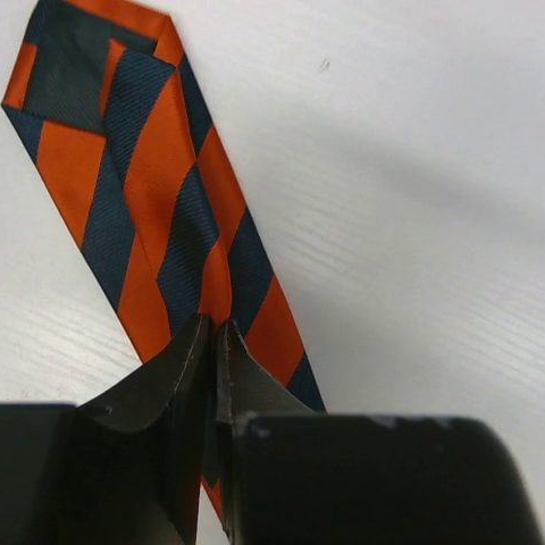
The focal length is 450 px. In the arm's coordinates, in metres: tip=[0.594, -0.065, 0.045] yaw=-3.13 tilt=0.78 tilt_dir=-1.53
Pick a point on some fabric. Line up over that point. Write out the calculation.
Fabric: pixel (106, 107)
Going straight down, the gripper lands at: (218, 313)
Gap right in the image ≈ -0.042 m
Gap up in the image ≈ 0.078 m
Image right, in the arm's axes = (cos(yaw), sin(yaw)) = (cos(-3.13), sin(-3.13)) = (-1.000, -0.012)
Image up, in the arm's axes = (-sin(yaw), cos(yaw)) = (0.012, -1.000)
Move = gap right × image right + gap up × image up = -0.042 × (-1.000, -0.012) + 0.078 × (0.012, -1.000) = (0.043, -0.077) m
New position = tip + move = (0.594, -0.065) + (0.043, -0.077) = (0.637, -0.142) m
Distance to move = √(0.043² + (-0.077)²) = 0.088 m
Already lined up (within 0.02 m)? 0.088 ≥ 0.02, so no
